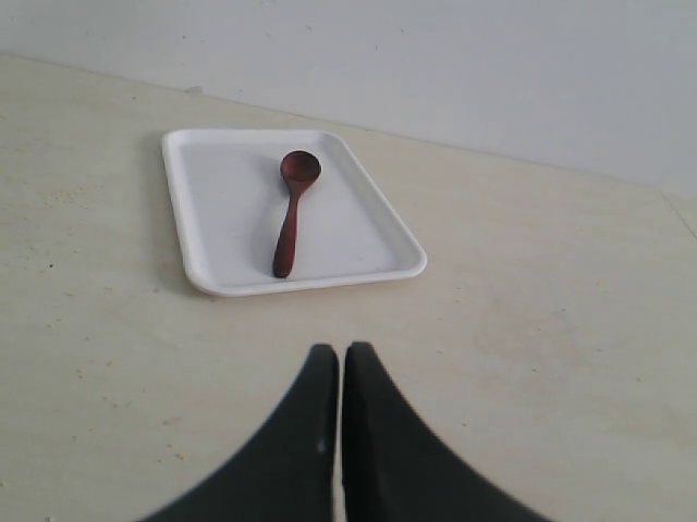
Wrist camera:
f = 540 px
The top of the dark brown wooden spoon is 2.3 centimeters above the table.
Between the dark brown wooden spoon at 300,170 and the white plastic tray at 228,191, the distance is 7.2 centimeters.
